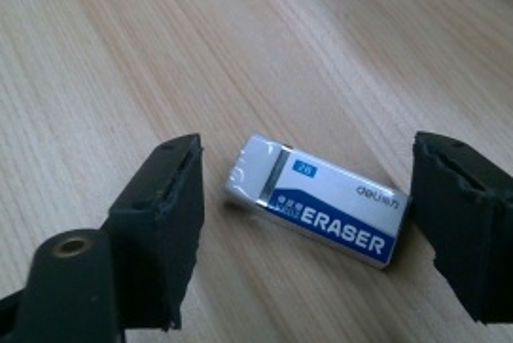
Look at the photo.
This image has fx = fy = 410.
What distance separates the eraser at (320, 199) from the camera? I need it in centimetres.
10.1
Width across the eraser at (320, 199), please. I need it in centimetres.
1.9
How long is the eraser at (320, 199) at its longest point? I need it in centimetres.
4.3
